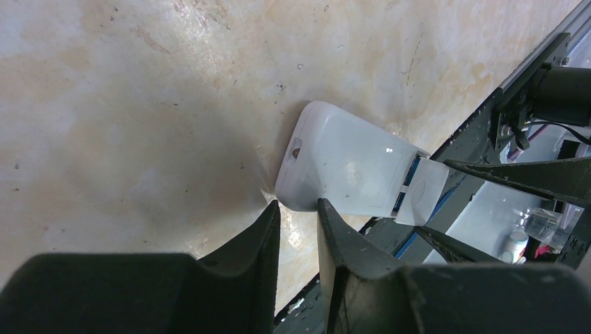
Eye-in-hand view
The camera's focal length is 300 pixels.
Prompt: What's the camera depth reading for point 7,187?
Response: 0.085 m

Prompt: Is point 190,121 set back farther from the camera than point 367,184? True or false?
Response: false

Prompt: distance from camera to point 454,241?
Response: 0.190 m

